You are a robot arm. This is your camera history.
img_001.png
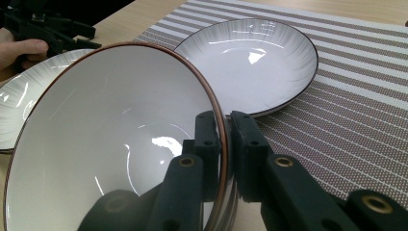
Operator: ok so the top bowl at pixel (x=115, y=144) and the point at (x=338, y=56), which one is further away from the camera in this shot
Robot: The farther one is the point at (x=338, y=56).
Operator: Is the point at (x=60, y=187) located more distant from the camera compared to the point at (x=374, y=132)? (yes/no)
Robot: no
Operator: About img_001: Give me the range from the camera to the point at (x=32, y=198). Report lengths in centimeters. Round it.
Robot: Estimated at 13 cm.
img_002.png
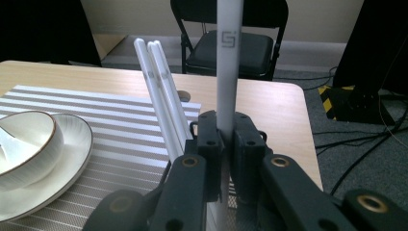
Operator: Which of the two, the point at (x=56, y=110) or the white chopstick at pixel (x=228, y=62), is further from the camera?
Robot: The point at (x=56, y=110) is further away.
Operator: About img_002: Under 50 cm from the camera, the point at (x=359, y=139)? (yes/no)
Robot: no
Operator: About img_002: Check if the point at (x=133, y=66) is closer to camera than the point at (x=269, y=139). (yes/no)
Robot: no
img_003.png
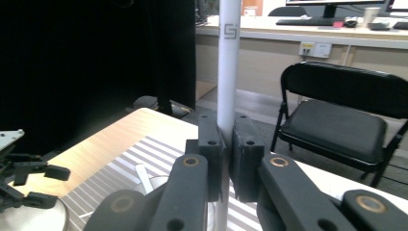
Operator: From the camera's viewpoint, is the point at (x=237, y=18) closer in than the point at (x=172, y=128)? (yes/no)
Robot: yes
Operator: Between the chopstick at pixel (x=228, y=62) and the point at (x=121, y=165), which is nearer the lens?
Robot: That would be the chopstick at pixel (x=228, y=62).
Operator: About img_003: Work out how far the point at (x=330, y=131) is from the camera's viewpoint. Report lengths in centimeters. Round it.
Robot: Looks like 92 cm.
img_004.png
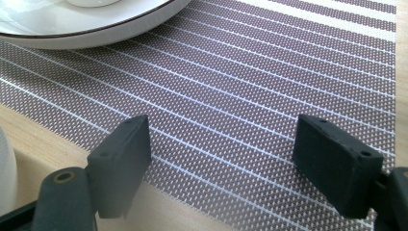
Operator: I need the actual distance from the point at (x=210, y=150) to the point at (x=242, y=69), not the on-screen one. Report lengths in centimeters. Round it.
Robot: Best guess: 6 cm.
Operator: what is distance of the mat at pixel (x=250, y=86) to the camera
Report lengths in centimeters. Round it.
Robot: 13 cm, roughly.
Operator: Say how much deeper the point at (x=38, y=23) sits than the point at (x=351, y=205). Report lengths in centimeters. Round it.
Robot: 8 cm farther.
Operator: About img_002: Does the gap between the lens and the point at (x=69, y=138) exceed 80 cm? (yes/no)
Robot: no
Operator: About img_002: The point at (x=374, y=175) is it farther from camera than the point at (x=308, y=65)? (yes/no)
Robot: no
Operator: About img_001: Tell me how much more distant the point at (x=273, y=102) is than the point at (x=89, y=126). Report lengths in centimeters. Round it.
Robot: That's about 6 cm.
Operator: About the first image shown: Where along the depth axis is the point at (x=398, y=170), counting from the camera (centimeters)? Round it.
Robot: That's 17 cm.
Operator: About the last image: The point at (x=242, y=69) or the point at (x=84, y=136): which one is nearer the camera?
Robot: The point at (x=84, y=136) sits closer.
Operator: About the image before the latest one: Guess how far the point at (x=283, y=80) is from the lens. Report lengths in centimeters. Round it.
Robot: It's about 87 cm away.
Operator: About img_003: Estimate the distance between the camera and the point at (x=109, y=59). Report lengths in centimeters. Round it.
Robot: 150 cm, roughly.
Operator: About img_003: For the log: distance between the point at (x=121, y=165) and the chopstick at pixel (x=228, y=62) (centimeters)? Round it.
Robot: 50 cm
